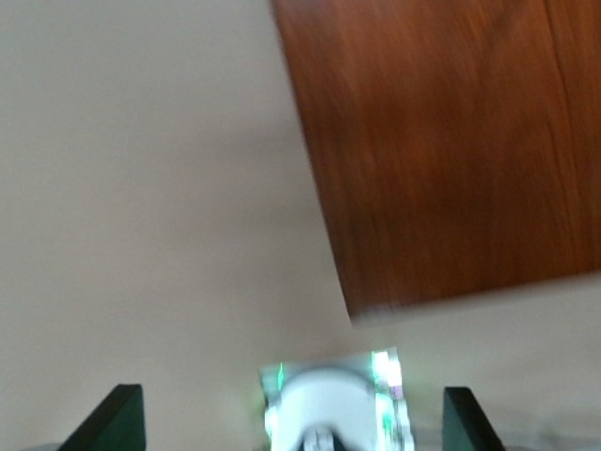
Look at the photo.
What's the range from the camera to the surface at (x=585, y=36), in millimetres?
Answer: The depth is 312 mm.
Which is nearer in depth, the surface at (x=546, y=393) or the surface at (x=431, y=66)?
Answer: The surface at (x=431, y=66) sits closer.
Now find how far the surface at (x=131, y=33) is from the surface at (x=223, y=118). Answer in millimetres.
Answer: Roughly 124 mm.
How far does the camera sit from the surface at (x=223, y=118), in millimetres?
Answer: The depth is 558 mm.
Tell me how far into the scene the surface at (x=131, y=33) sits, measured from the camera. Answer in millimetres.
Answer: I'd estimate 524 mm.
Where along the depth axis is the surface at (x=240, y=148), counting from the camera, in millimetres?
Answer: Roughly 571 mm.
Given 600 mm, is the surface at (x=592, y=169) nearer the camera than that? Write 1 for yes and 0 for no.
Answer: 1
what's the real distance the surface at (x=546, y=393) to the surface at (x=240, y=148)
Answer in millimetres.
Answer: roughly 548 mm
